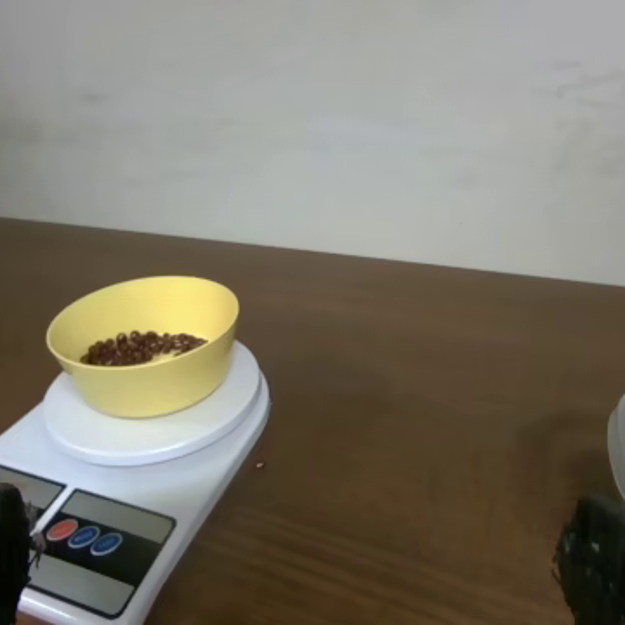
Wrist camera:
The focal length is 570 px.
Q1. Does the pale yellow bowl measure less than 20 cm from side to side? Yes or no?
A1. Yes

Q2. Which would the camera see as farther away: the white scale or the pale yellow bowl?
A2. The pale yellow bowl

